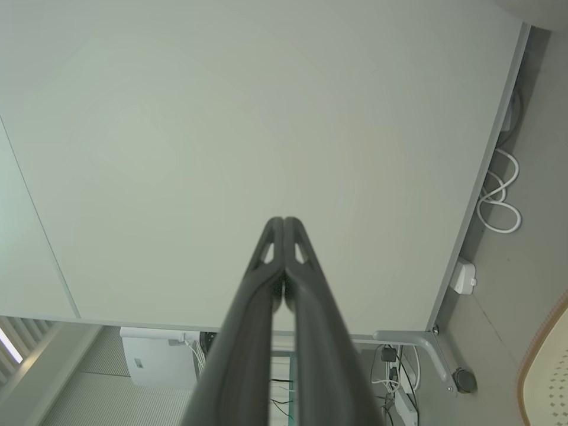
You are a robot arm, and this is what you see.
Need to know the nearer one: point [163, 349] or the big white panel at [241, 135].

big white panel at [241, 135]

